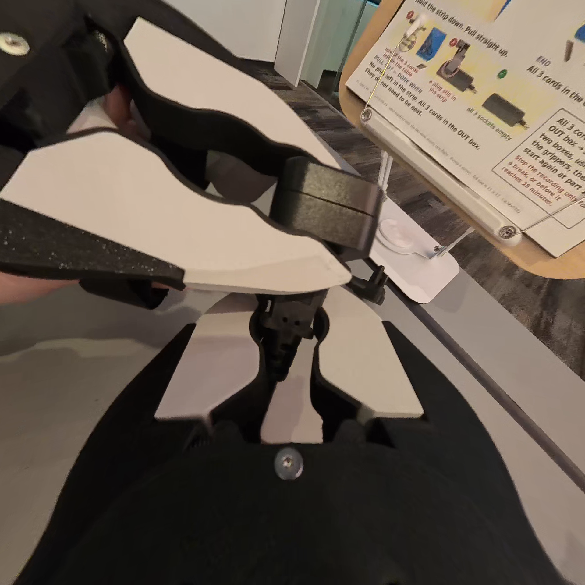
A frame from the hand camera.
From the camera's viewpoint, the farther of the surface at column 203, row 10 and the surface at column 177, row 76 is the surface at column 203, row 10.
The surface at column 553, row 41 and the surface at column 152, row 21 differ in depth, and the closer of them is the surface at column 152, row 21.
Of the surface at column 253, row 353 and the surface at column 369, row 89, the more remote from the camera is the surface at column 369, row 89.
By my estimate, the surface at column 381, row 198 is 84 millimeters from the camera.
distance from the surface at column 152, row 21 to the surface at column 177, row 76 is roughly 21 millimeters
Straight-line distance, the surface at column 253, row 353 to the surface at column 203, row 10: 3283 millimeters.
Taking depth into account, the surface at column 553, row 41 and the surface at column 369, row 89 are 149 millimeters apart.
